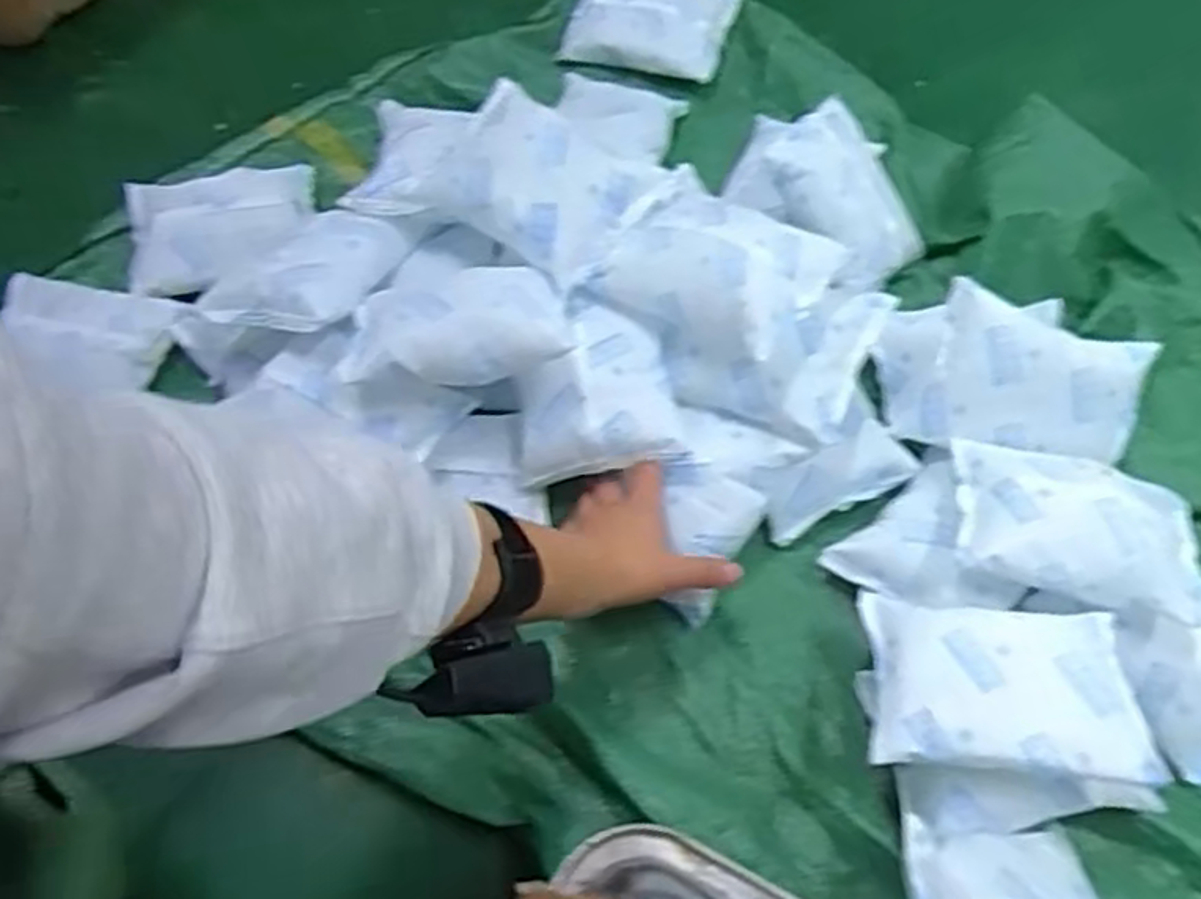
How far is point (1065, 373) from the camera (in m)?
0.67
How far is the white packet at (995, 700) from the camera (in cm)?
58.9
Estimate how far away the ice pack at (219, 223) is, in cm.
82.0
